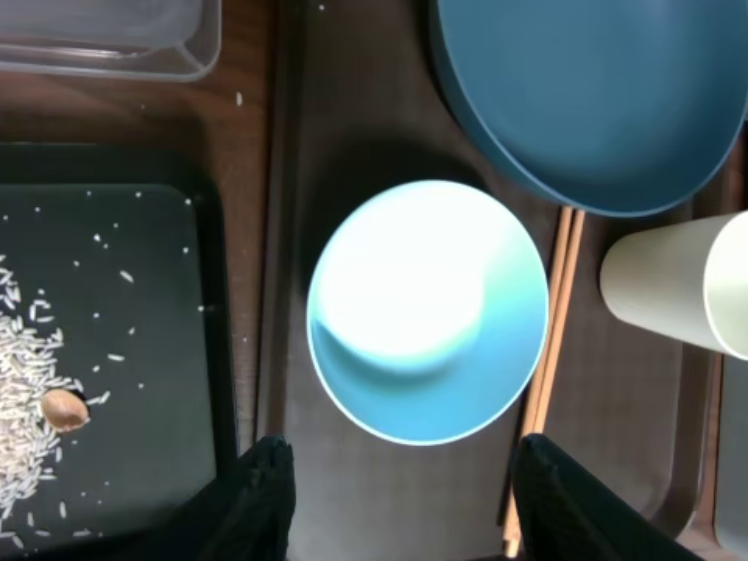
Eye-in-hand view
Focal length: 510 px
In which direction and by how much should the end effector translate sideways to align with the black tray at (155, 446) (millimetres)? Answer: 112 millimetres left
is it lined up with the bowl at (429, 306) within 30 millimetres or not Answer: No
Robot, is the wooden chopstick at (571, 225) under 180 millimetres from your finger tips? Answer: No
How far forward must the end effector still travel before its fingertips draw even with the black tray at (155, 446) (millimetres)? Answer: 103 millimetres
